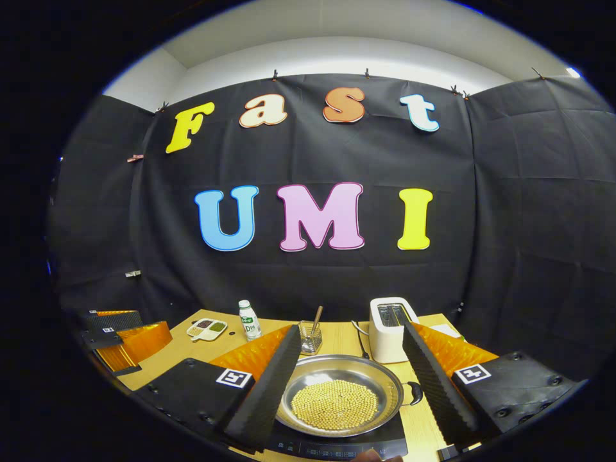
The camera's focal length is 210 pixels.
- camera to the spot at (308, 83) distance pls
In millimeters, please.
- 894 mm.
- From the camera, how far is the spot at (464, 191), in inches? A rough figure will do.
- 31 in.
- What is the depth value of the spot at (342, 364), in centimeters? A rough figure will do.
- 39 cm.
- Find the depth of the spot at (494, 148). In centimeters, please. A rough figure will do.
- 61 cm.
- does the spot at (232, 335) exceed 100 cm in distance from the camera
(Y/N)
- N.
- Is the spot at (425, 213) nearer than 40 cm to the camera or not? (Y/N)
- N.
